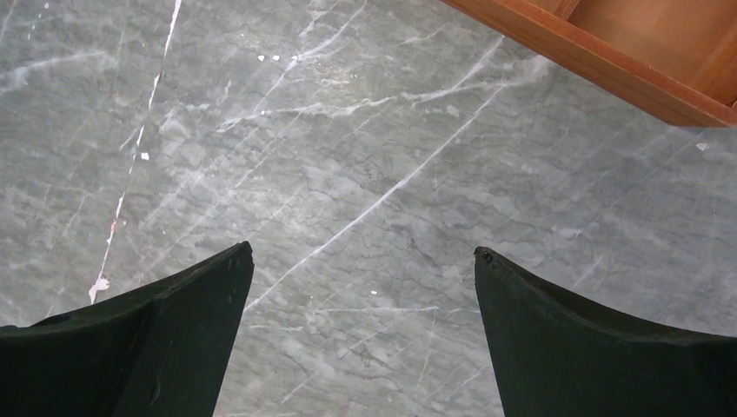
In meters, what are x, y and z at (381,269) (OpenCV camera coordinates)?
(0.004, 0.045, 0.269)

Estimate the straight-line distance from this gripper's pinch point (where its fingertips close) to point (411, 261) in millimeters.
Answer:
119

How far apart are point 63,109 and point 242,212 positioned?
0.167m

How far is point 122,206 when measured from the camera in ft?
0.988

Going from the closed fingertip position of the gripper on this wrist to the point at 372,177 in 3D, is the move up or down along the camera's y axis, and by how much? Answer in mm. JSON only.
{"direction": "up", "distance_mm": 38}

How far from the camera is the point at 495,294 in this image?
121 millimetres

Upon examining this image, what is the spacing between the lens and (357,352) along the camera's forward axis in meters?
0.287

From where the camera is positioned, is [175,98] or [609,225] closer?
[609,225]

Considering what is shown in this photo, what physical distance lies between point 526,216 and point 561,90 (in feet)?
0.258

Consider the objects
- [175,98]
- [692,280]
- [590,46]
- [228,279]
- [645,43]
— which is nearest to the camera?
[228,279]

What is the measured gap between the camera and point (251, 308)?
0.976 ft

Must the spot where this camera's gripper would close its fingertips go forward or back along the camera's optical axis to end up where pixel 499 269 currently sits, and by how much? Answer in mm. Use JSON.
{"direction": "back", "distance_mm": 30}

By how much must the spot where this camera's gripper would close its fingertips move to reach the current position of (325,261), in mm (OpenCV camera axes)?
(-31, 22, 127)

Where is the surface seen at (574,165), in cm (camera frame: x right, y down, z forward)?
(12.2, -2.5, 22.9)

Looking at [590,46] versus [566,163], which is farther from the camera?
[566,163]

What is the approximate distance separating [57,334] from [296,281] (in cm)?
22.6

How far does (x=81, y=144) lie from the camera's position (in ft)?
0.971

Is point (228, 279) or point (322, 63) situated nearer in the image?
point (228, 279)

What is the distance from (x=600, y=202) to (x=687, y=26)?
102 mm

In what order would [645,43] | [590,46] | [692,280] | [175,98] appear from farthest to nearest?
[175,98] → [692,280] → [645,43] → [590,46]

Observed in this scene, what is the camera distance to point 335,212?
0.266 m

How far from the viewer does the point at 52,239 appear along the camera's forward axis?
323mm

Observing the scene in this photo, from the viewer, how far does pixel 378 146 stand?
0.820 ft

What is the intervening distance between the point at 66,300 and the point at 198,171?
191mm

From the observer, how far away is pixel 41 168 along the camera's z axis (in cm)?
30.9

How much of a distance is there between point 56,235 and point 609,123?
431mm

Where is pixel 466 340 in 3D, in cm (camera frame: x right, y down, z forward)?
(6.5, 9.6, 26.8)
